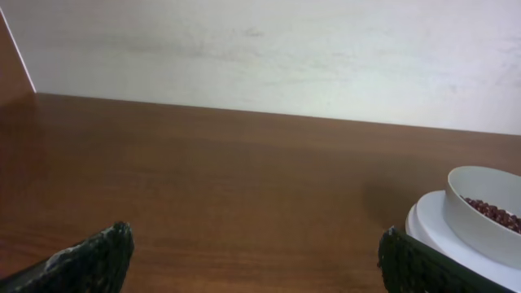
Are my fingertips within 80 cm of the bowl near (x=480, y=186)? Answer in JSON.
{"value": true}

